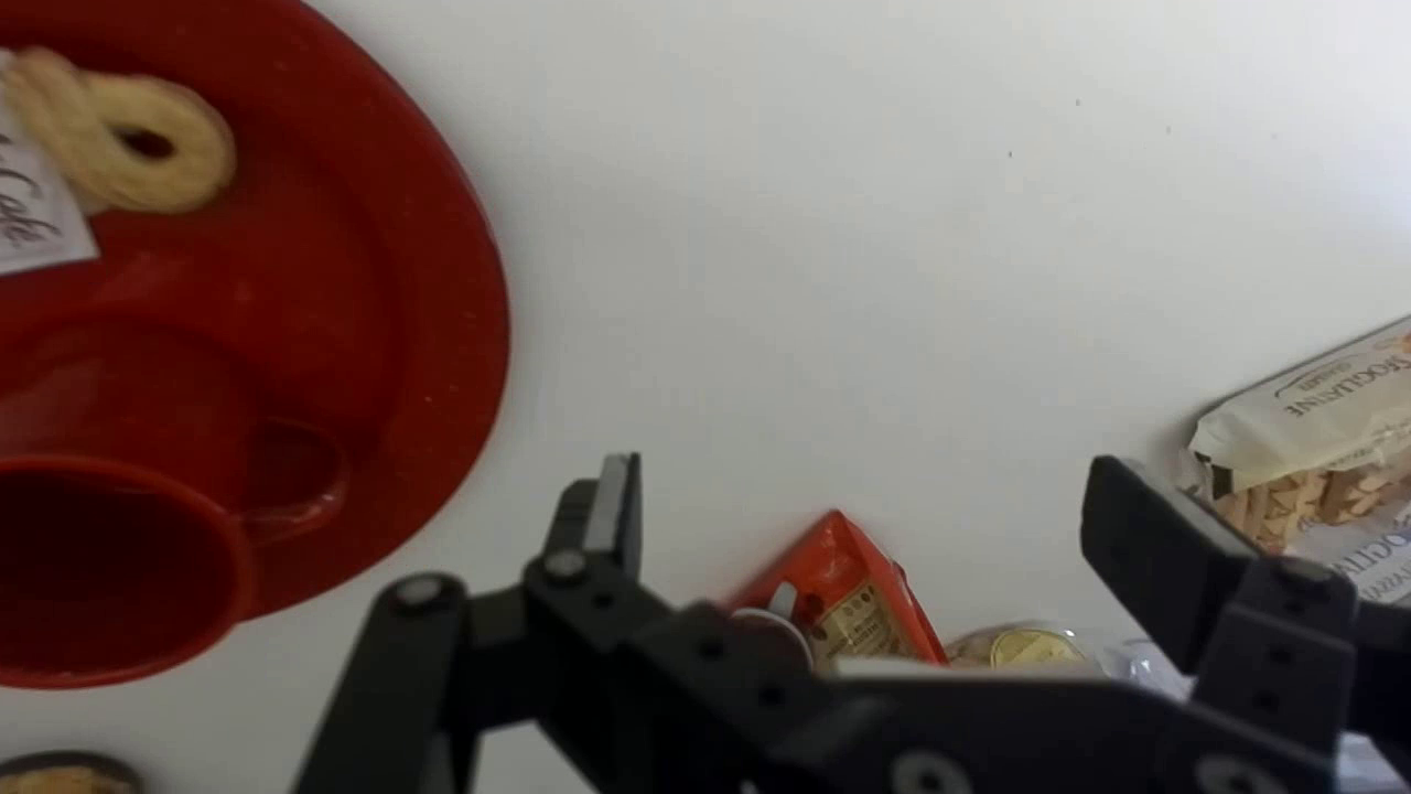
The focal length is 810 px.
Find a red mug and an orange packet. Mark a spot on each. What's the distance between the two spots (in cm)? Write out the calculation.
Red mug: at (144, 529), depth ≈ 28.5 cm
Orange packet: at (871, 590), depth ≈ 40.3 cm
Offset in the image plane ≈ 28.4 cm
Depth offset = 40.3 − 28.5 = 11.8 cm
Total distance = √(offset in the image plane² + depth offset²) = √(28.4² + 11.8²) = 30.8 cm
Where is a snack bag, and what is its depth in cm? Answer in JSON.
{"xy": [1312, 419], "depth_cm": 45.0}
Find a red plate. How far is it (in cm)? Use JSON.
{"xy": [463, 332], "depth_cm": 30.4}
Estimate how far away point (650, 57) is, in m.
0.28
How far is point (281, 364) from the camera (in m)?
0.30
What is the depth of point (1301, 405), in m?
0.46
